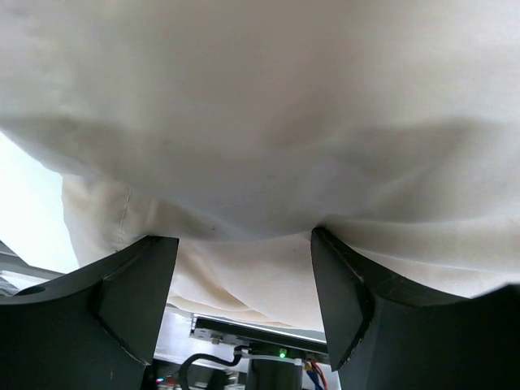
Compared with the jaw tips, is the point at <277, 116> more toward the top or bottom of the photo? Top
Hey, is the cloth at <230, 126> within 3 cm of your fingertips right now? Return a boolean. False
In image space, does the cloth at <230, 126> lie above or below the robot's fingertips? Above
